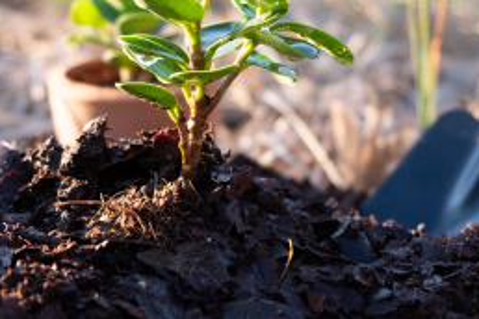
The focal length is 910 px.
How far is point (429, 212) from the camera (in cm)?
43.1
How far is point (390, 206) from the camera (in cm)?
42.9
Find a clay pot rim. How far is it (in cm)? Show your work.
Pixel: (86, 88)
Endpoints: (47, 76), (177, 89)
Span in the image = sqrt((177 - 47)^2 + (89 - 76)^2) = 131 px
Real span: about 5.7 cm
Distance = focal length * real span / span in the image = 910 * 5.7 / 131 = 39.6 cm
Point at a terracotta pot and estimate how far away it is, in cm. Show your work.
Pixel: (99, 101)
Endpoints: (49, 95), (218, 121)
Span in the image = sqrt((218 - 49)^2 + (121 - 95)^2) = 171 px
Real span: about 7.5 cm
Distance = focal length * real span / span in the image = 910 * 7.5 / 171 = 39.9 cm
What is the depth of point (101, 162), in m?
0.311
